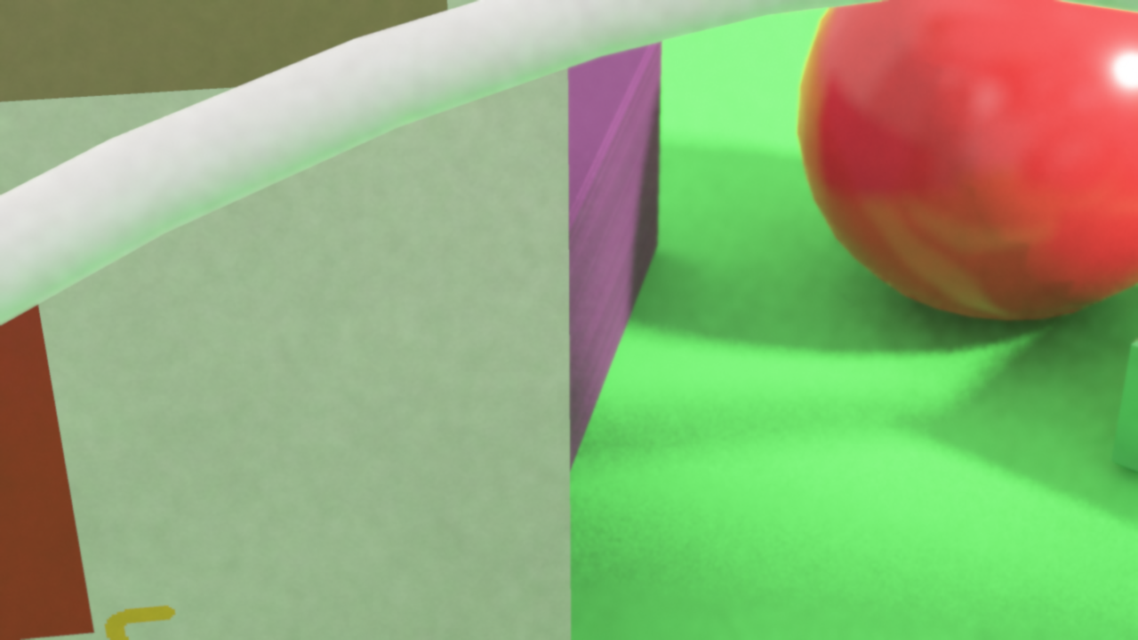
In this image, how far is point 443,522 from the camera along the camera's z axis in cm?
26.2

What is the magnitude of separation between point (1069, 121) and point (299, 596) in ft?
0.536

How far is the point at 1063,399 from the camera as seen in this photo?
37.0 centimetres

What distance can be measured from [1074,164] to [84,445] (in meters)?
0.184

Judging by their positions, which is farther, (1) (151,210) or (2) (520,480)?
(2) (520,480)

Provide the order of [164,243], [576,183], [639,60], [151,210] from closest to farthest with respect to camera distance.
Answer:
[151,210]
[164,243]
[576,183]
[639,60]

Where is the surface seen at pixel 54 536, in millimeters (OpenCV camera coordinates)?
(-66, 28, 255)

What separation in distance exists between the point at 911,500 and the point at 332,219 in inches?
5.72

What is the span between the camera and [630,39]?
0.595 feet

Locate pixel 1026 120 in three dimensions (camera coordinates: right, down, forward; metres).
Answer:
(0.079, -0.035, 0.347)

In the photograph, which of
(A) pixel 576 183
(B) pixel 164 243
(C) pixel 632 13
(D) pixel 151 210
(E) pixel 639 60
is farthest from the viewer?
(E) pixel 639 60

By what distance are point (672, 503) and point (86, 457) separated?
12.4cm

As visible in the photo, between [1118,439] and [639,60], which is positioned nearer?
[1118,439]

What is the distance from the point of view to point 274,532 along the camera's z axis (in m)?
0.259

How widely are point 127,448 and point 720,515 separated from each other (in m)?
0.124

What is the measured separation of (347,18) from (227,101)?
7.1cm

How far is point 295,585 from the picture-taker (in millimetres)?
264

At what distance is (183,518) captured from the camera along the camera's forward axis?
256mm

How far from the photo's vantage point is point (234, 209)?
0.234 meters

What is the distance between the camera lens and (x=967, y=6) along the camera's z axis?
1.158ft

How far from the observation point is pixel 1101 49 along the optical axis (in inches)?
13.70

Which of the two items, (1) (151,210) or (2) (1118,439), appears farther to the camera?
(2) (1118,439)

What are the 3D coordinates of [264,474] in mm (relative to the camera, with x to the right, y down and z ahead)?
(-39, 20, 254)
